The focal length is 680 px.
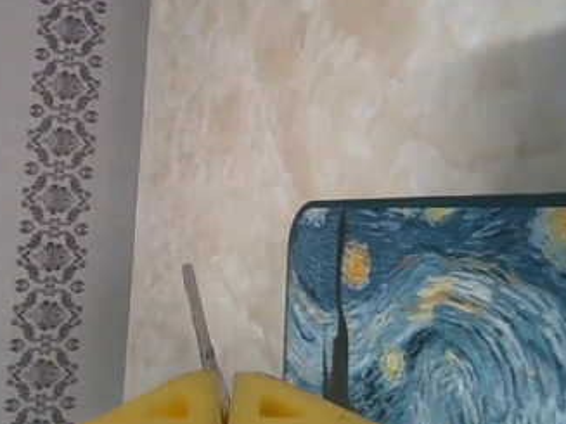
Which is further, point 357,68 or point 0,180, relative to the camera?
point 0,180

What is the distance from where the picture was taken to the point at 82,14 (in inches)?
27.50

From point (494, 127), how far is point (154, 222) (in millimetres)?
412

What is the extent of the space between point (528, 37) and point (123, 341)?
591 millimetres

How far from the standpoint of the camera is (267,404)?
84 mm

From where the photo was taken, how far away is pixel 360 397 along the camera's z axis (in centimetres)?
18.0

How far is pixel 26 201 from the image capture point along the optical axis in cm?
68.0

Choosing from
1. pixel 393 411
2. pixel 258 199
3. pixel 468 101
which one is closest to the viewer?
pixel 393 411

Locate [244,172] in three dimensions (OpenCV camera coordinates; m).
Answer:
(-0.025, -0.026, 0.436)

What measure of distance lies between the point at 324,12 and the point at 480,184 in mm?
148

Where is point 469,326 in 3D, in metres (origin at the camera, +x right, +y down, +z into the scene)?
(0.038, 0.023, 0.145)

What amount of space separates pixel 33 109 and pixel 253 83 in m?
0.345

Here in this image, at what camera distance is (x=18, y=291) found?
67.9 cm

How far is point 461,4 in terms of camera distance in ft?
0.858

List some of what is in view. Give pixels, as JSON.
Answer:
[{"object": "thin grey metal key", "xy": [203, 333]}]

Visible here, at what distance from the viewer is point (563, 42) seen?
0.719 feet

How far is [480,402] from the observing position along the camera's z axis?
142mm
